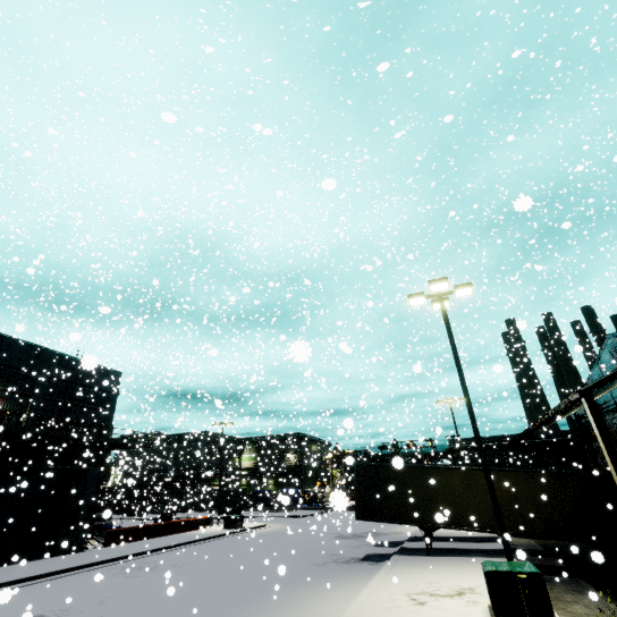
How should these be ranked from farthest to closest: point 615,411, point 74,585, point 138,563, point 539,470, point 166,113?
point 615,411, point 138,563, point 539,470, point 74,585, point 166,113

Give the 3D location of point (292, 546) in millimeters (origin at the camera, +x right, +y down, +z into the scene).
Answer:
(-1223, 15762, 25110)

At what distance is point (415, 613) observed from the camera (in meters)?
10.5

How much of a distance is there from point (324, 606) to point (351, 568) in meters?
6.10

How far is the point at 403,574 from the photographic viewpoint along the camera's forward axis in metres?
15.0

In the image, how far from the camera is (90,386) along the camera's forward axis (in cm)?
3526

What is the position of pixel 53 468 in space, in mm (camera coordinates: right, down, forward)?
(-16333, 10182, 22865)

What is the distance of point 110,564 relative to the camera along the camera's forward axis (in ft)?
66.3

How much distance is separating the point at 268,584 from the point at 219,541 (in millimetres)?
15907

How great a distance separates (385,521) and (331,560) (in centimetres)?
348

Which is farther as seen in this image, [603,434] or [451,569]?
[451,569]

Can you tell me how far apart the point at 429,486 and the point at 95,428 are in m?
31.3

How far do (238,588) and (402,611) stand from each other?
726 cm

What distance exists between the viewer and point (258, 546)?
25.6m

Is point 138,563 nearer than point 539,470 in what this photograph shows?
No

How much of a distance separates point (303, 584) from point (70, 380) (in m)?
29.1

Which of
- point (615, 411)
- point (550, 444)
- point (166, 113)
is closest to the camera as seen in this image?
point (166, 113)

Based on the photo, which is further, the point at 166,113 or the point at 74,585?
the point at 74,585

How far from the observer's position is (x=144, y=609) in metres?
12.4

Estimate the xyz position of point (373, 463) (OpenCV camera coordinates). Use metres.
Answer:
(3.50, 8.47, 20.79)

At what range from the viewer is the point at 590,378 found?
88.5ft

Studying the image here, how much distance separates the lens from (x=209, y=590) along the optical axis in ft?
47.8

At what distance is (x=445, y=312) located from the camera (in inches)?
572
